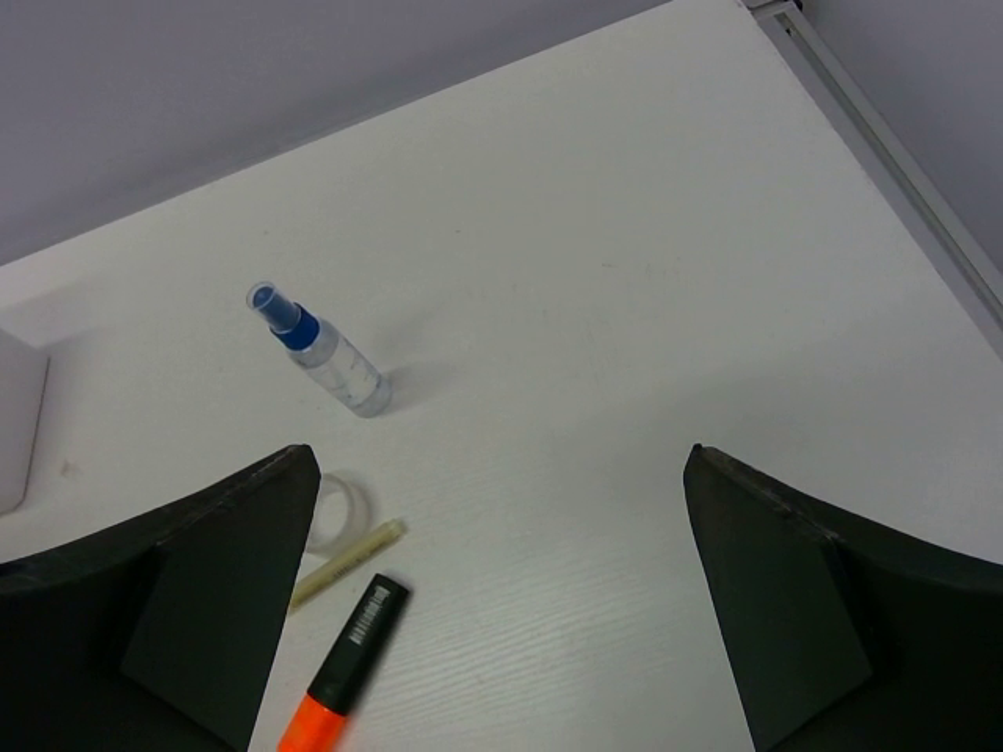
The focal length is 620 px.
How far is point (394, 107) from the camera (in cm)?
57.9
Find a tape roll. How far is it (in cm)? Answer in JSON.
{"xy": [339, 511], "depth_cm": 39.3}
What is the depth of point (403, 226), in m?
0.49
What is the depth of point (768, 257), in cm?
39.4
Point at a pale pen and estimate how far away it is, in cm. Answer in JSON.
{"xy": [348, 563], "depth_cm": 37.1}
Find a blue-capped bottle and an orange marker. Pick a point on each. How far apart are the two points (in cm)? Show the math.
Blue-capped bottle: pixel (322, 348), depth ~ 34.9 cm
Orange marker: pixel (337, 674), depth ~ 33.5 cm
Offset across the image ~ 17.9 cm
Depth offset = 34.9 - 33.5 = 1.4 cm
Straight-line distance = sqrt(offset across the image**2 + depth offset**2) = sqrt(17.9**2 + 1.4**2) = 18.0 cm
